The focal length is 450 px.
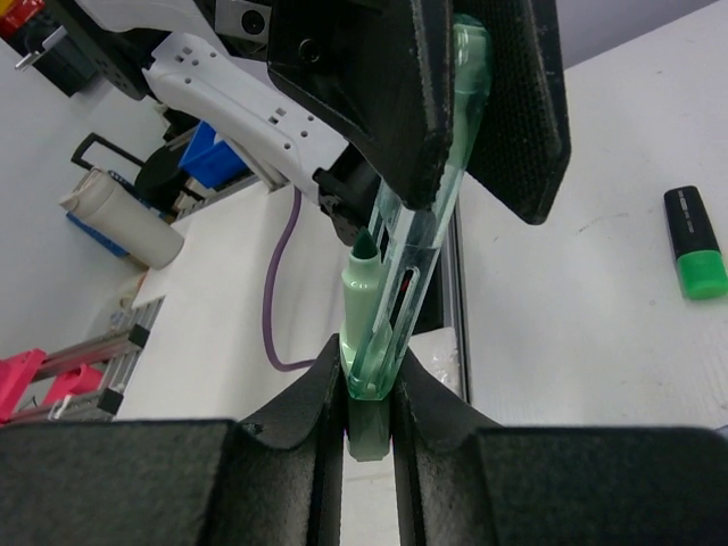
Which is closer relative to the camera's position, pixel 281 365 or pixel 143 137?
pixel 281 365

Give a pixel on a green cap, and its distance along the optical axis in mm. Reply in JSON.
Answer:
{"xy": [702, 275], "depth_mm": 313}

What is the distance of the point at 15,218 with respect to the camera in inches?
81.27

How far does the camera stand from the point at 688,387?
0.293 m

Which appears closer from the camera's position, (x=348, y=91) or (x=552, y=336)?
(x=348, y=91)

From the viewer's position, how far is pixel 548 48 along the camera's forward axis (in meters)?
0.065

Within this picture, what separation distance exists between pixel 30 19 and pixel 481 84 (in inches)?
121.70

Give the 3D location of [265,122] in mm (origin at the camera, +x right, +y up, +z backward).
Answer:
(-94, 138, -392)

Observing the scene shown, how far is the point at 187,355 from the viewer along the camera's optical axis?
2.021ft

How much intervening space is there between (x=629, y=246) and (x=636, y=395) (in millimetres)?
131

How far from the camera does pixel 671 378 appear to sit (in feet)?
0.987

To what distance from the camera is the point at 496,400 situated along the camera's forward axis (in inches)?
14.01

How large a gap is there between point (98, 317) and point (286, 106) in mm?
2349

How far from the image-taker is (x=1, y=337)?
1.921m

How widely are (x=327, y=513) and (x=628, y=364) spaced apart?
31.7 cm

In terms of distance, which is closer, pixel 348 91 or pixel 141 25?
pixel 348 91

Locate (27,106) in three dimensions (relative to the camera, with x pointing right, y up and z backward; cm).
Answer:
(-173.7, 87.4, -222.5)

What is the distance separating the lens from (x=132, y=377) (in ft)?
2.159
